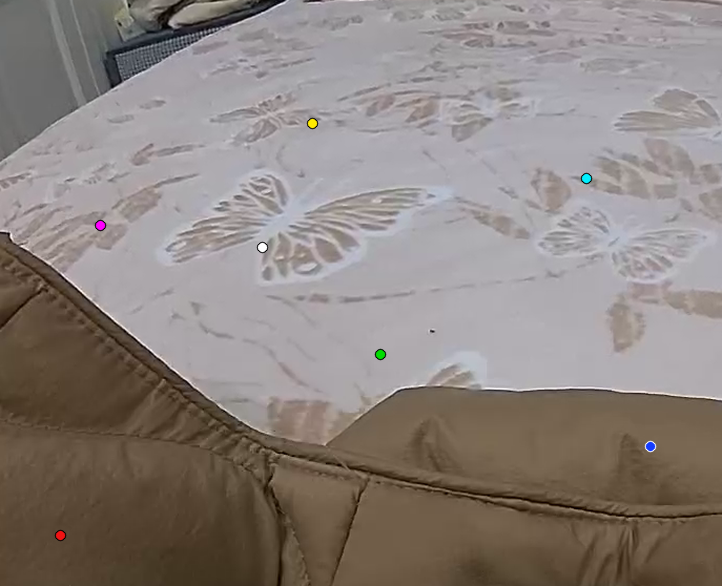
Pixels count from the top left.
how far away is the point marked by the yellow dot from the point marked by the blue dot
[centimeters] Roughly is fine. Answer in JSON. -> {"value_cm": 37}
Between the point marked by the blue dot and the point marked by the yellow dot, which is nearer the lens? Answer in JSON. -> {"value": "point marked by the blue dot"}
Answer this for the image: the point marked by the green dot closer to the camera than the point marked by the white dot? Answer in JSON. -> {"value": true}
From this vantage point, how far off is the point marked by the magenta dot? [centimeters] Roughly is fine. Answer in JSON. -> {"value_cm": 36}
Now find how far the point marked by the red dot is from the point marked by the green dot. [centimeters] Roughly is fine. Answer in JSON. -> {"value_cm": 13}
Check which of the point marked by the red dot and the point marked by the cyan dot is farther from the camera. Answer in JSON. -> {"value": "point marked by the cyan dot"}
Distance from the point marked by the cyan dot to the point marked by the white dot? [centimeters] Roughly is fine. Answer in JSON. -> {"value_cm": 16}
